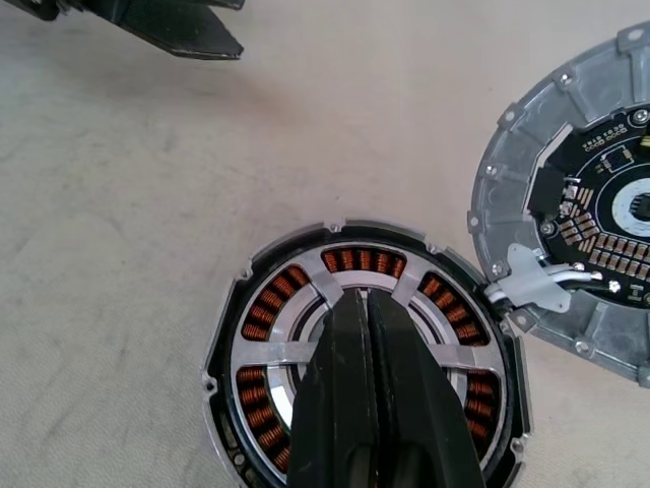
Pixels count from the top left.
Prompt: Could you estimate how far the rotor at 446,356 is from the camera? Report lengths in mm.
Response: 118 mm or so.

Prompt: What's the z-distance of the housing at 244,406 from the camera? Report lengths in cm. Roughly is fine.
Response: 11 cm from the camera.

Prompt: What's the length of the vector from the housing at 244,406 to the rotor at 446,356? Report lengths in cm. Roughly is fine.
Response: Roughly 6 cm in a straight line.

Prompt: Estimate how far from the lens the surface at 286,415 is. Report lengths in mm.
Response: Close to 105 mm.

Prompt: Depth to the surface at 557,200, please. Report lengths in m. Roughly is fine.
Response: 0.12 m or so.

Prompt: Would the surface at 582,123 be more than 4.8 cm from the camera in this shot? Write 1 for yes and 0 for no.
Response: 1

